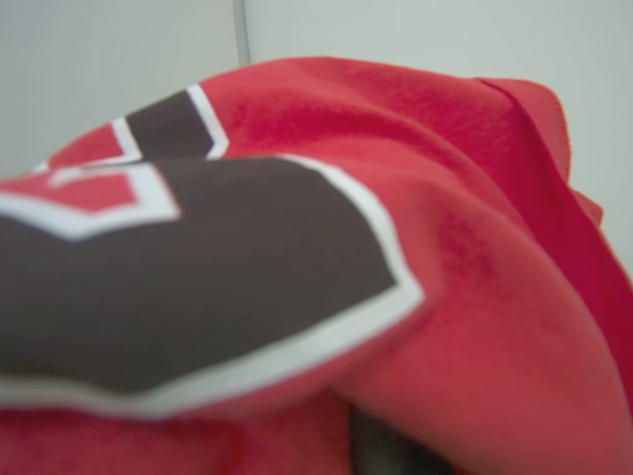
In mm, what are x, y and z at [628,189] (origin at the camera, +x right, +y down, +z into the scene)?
(365, -56, 374)

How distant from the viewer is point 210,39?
22.68 inches

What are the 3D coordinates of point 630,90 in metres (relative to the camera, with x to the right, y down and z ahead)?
(0.351, -0.165, 0.361)

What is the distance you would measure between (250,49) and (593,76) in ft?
1.75

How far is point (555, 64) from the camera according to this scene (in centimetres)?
40.1

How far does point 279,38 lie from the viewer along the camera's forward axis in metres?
0.61

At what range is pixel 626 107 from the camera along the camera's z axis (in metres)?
0.36

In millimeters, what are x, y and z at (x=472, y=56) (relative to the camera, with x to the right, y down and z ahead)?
(214, -249, 458)

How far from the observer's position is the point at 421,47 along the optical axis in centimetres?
49.8

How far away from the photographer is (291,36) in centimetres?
60.4

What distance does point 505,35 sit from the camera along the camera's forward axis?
0.43m

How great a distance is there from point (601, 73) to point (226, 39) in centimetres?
54.8

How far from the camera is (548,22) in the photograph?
15.70 inches

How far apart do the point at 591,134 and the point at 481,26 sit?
0.20 metres

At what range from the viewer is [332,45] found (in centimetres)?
56.9
